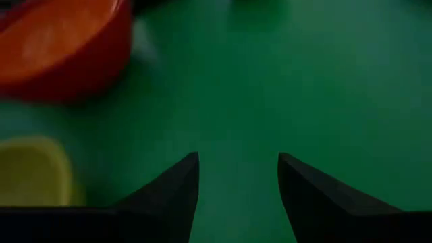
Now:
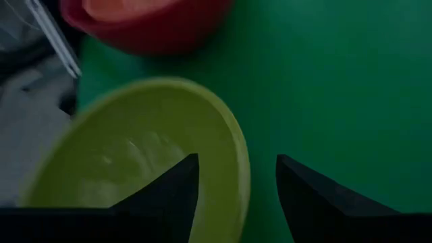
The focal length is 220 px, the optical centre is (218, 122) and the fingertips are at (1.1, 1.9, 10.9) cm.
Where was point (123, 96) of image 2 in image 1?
[5, 151]
